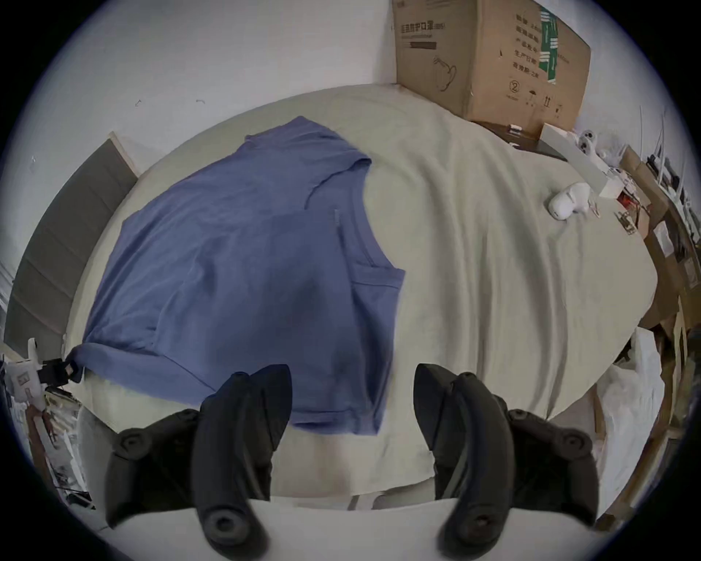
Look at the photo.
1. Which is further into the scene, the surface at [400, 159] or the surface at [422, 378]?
the surface at [400, 159]
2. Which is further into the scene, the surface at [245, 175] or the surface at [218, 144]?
the surface at [218, 144]
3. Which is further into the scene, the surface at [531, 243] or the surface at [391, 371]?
the surface at [531, 243]
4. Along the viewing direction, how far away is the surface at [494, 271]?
~165 mm
